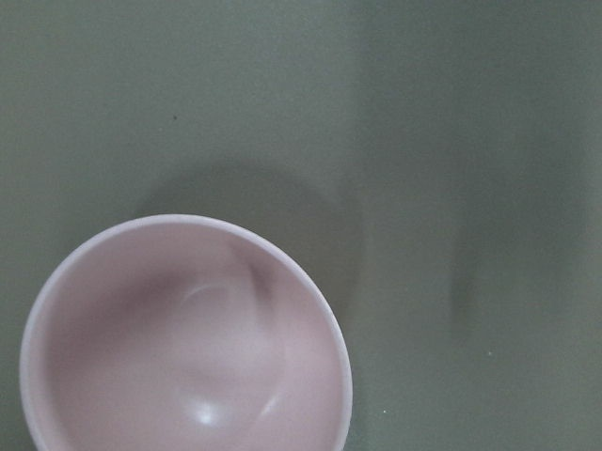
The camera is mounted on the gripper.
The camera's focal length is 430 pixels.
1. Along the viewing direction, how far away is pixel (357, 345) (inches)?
8.1 inches
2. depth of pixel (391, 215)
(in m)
0.202 metres
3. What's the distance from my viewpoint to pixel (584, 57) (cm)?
19.0 centimetres
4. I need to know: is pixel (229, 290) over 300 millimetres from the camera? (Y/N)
N
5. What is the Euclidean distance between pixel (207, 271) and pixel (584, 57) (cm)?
19.5 centimetres
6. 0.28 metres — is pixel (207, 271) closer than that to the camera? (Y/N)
Y
